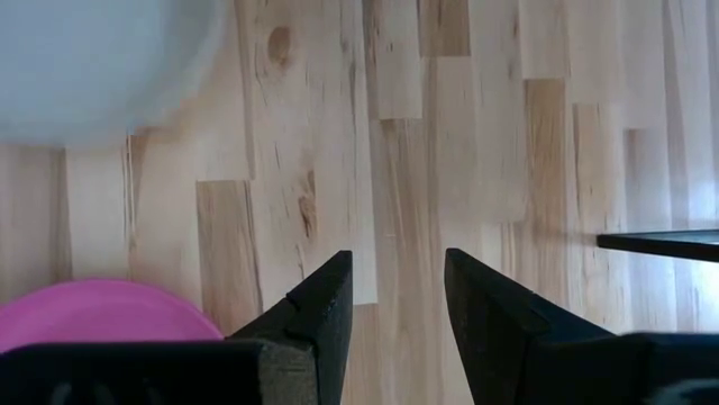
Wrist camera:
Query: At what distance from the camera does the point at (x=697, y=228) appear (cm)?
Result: 32.3 cm from the camera.
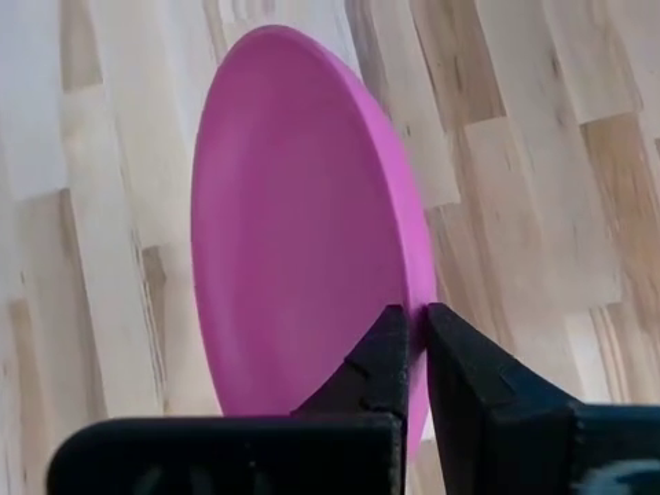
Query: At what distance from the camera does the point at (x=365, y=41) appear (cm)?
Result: 31.0 cm from the camera.
